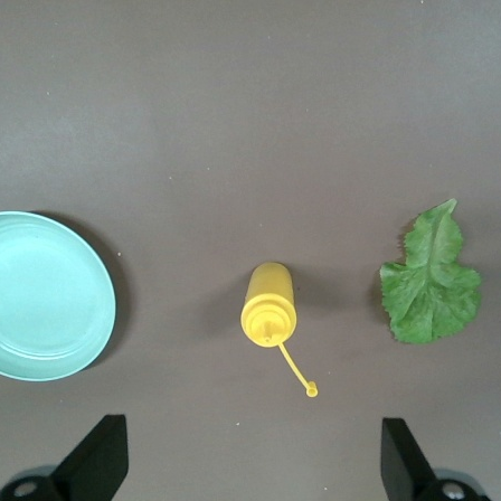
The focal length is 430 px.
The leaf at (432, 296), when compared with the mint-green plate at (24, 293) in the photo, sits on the right.
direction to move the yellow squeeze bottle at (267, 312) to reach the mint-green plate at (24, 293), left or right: left
